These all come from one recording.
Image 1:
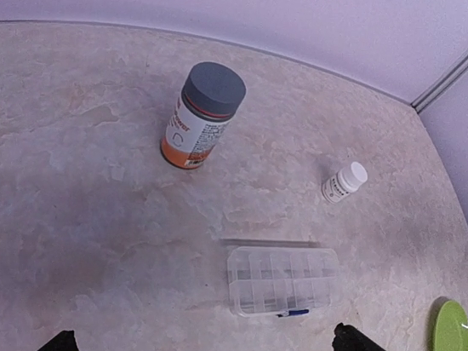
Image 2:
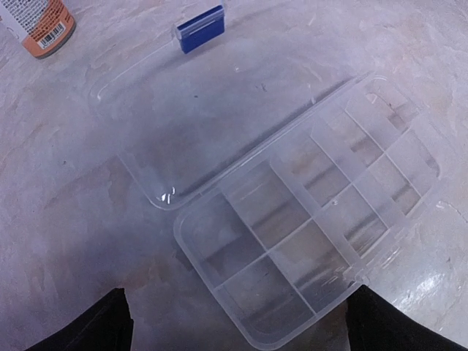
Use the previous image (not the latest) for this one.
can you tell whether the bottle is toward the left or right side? Right
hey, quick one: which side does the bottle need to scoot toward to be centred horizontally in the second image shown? Right
